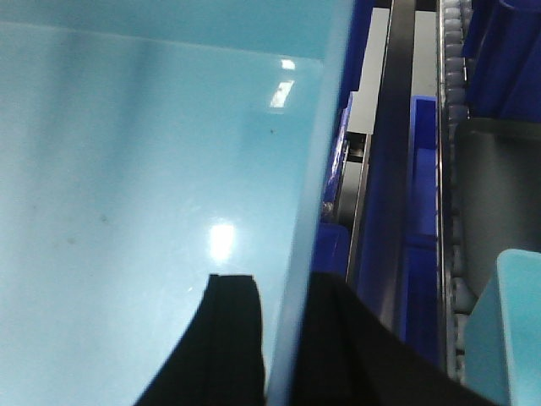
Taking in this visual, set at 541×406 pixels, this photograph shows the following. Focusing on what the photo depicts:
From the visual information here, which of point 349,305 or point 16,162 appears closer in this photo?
point 349,305

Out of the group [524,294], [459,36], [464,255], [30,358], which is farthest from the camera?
[459,36]

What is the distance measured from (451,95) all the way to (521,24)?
0.454ft

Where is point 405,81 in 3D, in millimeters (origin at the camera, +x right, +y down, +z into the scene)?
(183, -145, 567)

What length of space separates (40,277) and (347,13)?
187mm

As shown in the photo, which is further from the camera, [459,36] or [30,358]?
[459,36]

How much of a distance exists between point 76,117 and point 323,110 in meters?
0.149

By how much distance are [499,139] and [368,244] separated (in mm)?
208

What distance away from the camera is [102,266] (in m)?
0.211

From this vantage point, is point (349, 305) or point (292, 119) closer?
point (349, 305)

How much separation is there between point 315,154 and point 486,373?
229 millimetres

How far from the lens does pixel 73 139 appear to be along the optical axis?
0.714ft

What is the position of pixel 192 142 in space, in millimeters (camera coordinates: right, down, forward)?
(-41, -24, 220)

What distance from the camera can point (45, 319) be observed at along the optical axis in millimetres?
208

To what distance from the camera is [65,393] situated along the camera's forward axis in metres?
0.202

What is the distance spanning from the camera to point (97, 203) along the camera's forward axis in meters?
0.215

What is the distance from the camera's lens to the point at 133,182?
217 millimetres

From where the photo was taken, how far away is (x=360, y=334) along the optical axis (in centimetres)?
8.4

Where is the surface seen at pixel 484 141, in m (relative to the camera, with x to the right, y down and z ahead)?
(0.238, -0.053, 0.466)

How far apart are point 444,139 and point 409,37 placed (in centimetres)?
21.4

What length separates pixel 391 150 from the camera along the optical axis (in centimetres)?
46.1

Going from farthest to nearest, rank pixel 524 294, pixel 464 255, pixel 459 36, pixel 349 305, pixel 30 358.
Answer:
pixel 459 36 → pixel 464 255 → pixel 524 294 → pixel 30 358 → pixel 349 305

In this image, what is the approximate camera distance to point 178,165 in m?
0.219
